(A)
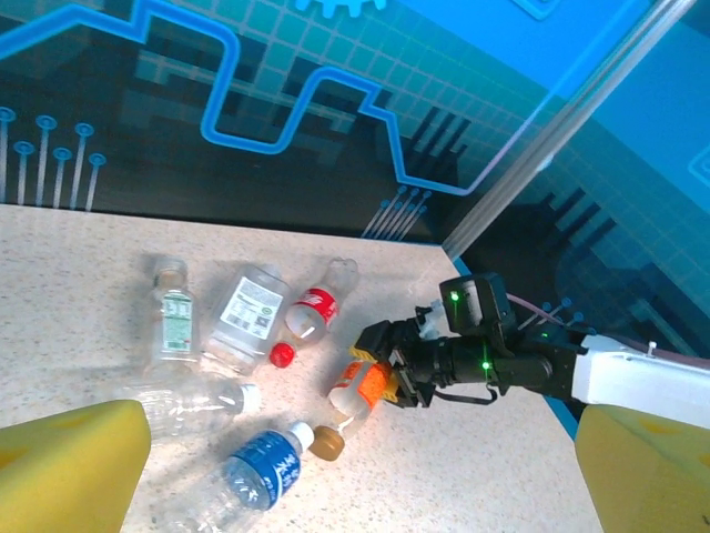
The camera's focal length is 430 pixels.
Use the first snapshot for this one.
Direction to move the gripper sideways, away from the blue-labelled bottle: right.
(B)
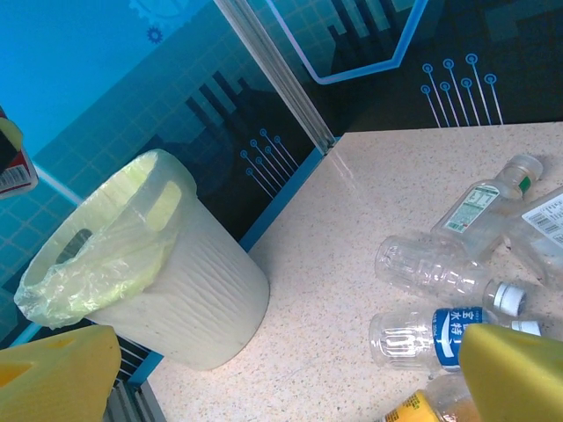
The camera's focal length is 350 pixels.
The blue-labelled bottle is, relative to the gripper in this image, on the right.
